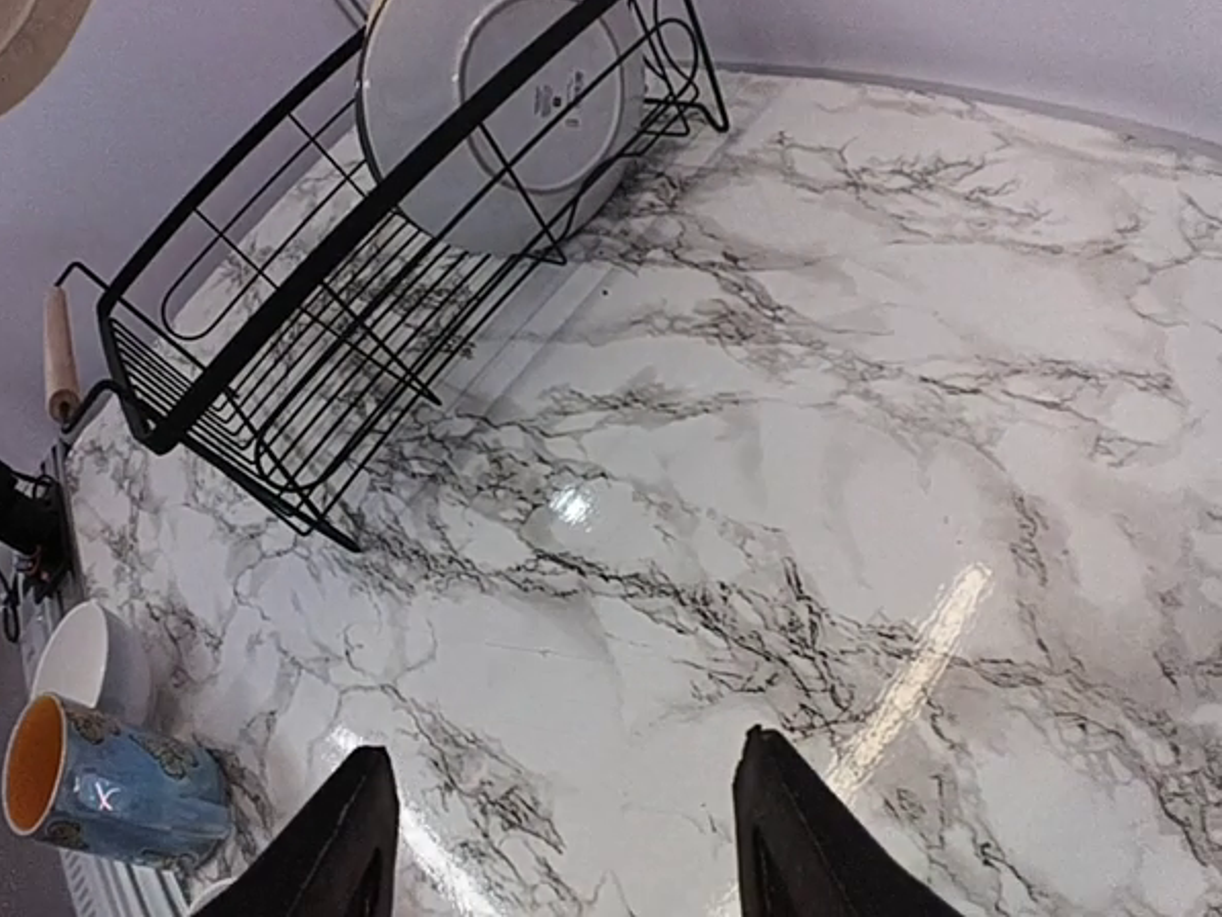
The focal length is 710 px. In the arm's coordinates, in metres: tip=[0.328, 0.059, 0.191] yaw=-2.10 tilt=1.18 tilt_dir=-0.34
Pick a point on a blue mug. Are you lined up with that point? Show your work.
Blue mug: at (97, 784)
Going straight down, the gripper lands at: (763, 836)
Gap right in the image: about -0.293 m
Gap up in the image: about 0.008 m
Image right, in the arm's axes = (cos(yaw), sin(yaw)) = (cos(-2.10), sin(-2.10)) = (-0.505, -0.863)
Image up, in the arm's axes = (-sin(yaw), cos(yaw)) = (0.863, -0.505)
Move = gap right * image right + gap up * image up = -0.293 * (-0.505, -0.863) + 0.008 * (0.863, -0.505) = (0.155, 0.249) m
New position = tip + move = (0.328, 0.059) + (0.155, 0.249) = (0.483, 0.308) m
Length of the move = sqrt(0.155^2 + 0.249^2) = 0.293 m
Lined up (within 0.02 m)? 0.293 >= 0.02, so no
